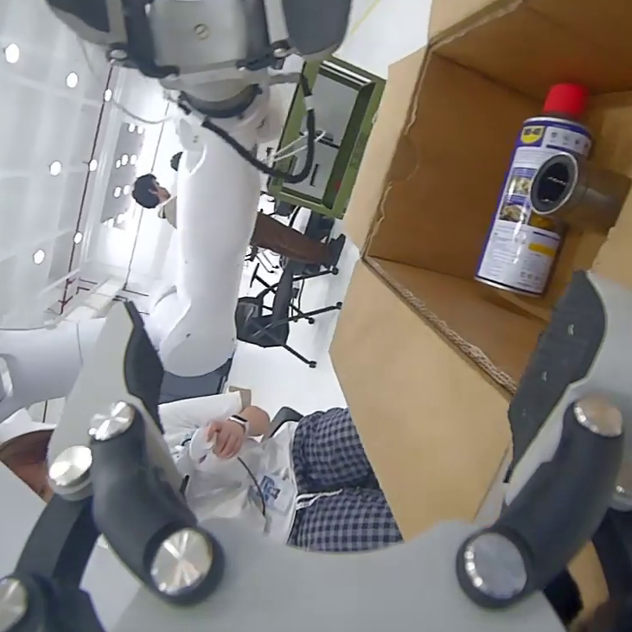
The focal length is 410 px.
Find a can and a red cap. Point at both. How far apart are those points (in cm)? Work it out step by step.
Can: pixel (535, 193), depth ≈ 34.2 cm
Red cap: pixel (565, 96), depth ≈ 37.1 cm
Gap in the image plane ≈ 10.6 cm
Depth gap = 37.1 − 34.2 = 2.9 cm
Total distance = √(gap in the image plane² + depth gap²) = √(10.6² + 2.9²) = 11.0 cm
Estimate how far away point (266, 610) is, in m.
0.053
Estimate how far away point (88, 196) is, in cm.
594.8
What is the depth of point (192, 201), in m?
0.409
